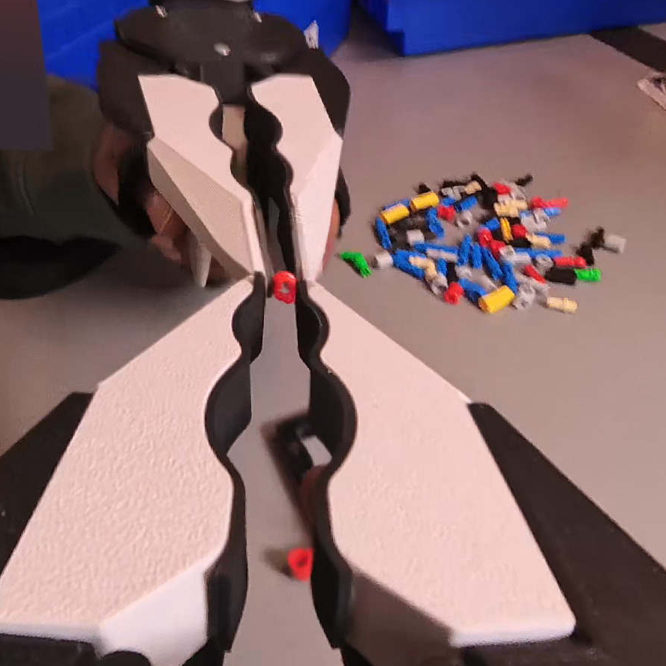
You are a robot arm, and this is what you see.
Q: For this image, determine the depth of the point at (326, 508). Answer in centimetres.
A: The camera is 7.8 cm from the point at (326, 508).
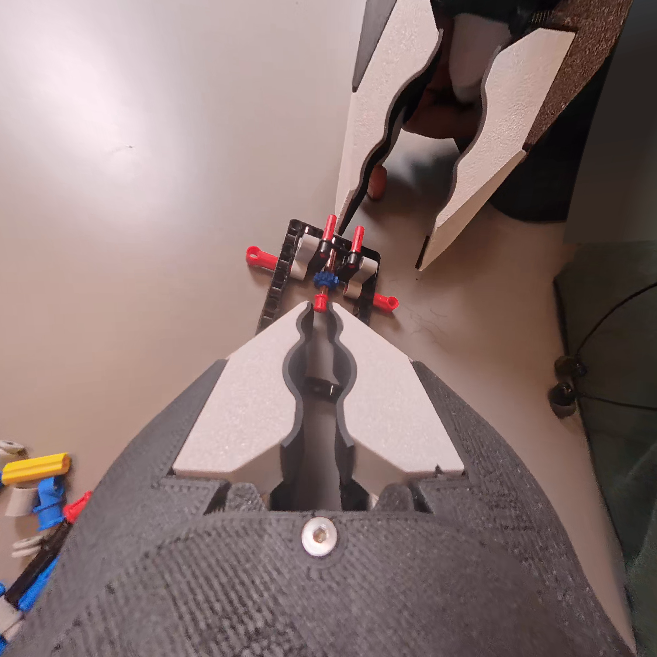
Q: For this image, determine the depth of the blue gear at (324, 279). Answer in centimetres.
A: The camera is 15.6 cm from the blue gear at (324, 279).
